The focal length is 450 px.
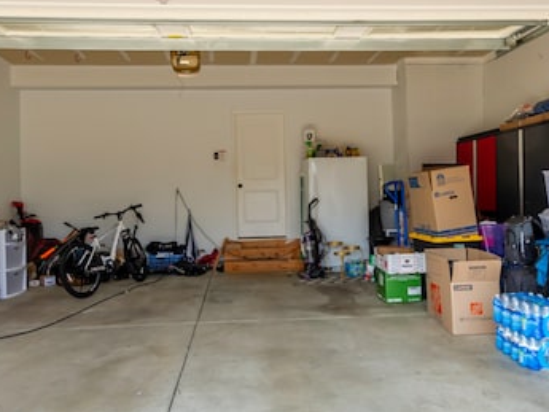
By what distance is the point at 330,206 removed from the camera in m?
6.15

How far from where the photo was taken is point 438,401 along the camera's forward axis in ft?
7.85

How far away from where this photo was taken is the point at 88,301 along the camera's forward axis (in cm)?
490

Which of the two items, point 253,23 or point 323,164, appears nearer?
point 253,23

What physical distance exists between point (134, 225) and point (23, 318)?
9.00 ft

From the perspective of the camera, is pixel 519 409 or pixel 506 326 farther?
pixel 506 326

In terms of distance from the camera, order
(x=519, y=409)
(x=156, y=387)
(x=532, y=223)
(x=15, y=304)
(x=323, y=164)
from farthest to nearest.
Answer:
(x=323, y=164), (x=15, y=304), (x=532, y=223), (x=156, y=387), (x=519, y=409)

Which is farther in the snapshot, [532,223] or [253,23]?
[532,223]

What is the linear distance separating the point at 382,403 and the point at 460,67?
17.3 feet

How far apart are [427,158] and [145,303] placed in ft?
13.6

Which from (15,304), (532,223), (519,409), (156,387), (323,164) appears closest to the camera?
(519,409)

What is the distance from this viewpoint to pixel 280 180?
6.93m

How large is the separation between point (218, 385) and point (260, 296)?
2171 mm

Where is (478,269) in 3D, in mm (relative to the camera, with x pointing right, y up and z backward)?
(1549, -478, -3369)

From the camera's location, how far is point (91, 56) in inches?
238

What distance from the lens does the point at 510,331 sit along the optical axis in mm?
2899

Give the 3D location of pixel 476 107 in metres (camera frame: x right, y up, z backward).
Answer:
(2.90, 1.41, -6.26)

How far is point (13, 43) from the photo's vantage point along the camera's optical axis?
321 cm

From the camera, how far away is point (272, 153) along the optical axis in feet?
22.7

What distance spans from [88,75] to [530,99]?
232 inches

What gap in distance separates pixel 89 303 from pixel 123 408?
2.58 metres

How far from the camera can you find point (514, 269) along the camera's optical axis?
3.40 m

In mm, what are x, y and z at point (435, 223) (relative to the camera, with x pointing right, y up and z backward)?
(1565, -164, -4309)
